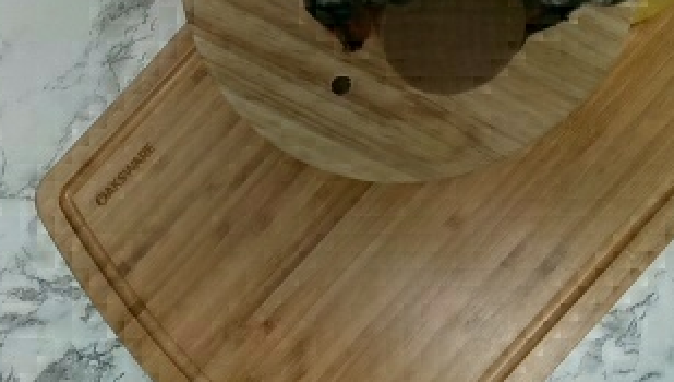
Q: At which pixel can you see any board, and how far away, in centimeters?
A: 374,304, 37.8 cm
